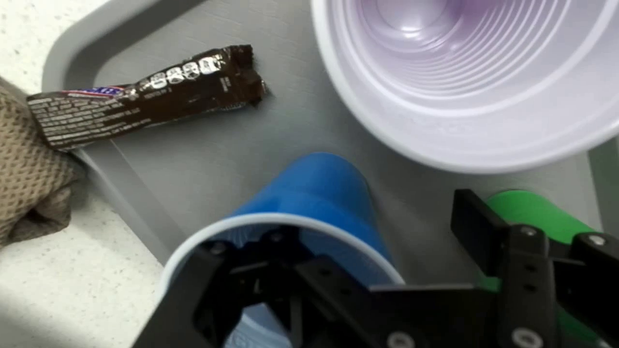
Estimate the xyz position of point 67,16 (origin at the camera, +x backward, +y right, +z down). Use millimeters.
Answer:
(-199, -138, -86)

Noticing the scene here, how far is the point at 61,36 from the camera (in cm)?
18.7

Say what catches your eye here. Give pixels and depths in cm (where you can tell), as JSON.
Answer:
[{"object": "green cup", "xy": [537, 212], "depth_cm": 20.2}, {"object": "blue cup", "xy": [318, 193]}, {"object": "brown-wrapped candy bar", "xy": [154, 96], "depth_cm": 18.2}]

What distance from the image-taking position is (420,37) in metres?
0.19

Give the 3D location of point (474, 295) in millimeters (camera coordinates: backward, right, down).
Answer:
(-92, 42, 33)

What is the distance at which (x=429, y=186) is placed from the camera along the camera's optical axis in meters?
0.23

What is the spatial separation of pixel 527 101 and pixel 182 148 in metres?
0.19

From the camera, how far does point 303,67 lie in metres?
0.20

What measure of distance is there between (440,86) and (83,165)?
0.21m

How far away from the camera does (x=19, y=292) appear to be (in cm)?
29.5

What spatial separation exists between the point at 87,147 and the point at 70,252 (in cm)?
10.9

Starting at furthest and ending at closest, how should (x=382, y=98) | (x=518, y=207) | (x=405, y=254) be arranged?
(x=405, y=254) → (x=518, y=207) → (x=382, y=98)

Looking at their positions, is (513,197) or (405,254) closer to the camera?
(513,197)

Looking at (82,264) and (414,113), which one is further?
(82,264)

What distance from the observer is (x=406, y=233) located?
248mm

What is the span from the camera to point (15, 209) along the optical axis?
0.18 meters

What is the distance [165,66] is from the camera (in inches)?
8.08

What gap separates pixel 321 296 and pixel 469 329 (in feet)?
0.11
